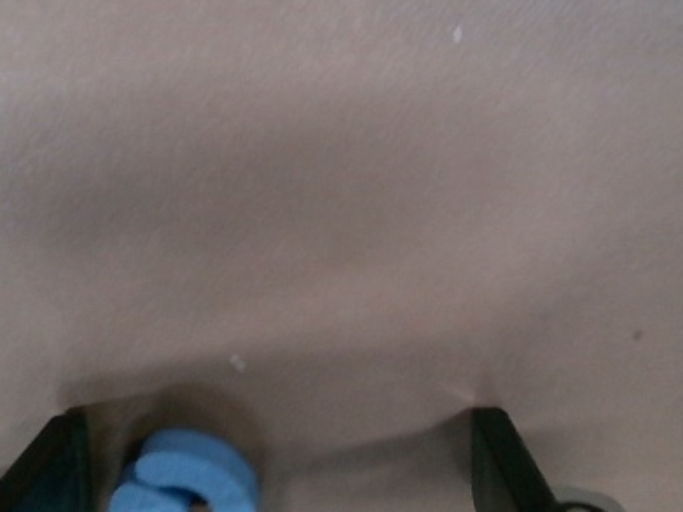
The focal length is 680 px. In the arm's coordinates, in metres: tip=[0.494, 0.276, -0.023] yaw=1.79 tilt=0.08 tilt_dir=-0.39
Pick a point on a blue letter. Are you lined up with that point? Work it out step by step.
Blue letter: at (184, 505)
Going straight down, the gripper lands at: (279, 427)
Error right in the picture ≈ -0.017 m
Error up in the picture ≈ -0.003 m
Picture right, in the arm's axes = (cos(yaw), sin(yaw)) = (cos(1.79), sin(1.79)) = (-0.217, 0.976)
Picture up, in the arm's axes = (-sin(yaw), cos(yaw)) = (-0.976, -0.217)
Move = error right × picture right + error up × picture up = -0.017 × (-0.217, 0.976) + (-0.003) × (-0.976, -0.217) = (0.007, -0.016) m
New position = tip + move = (0.494, 0.276) + (0.007, -0.016) = (0.501, 0.260) m
Distance to move = √(0.007² + (-0.016)²) = 0.017 m
Lined up (within 0.02 m)? 0.017 < 0.02, so yes
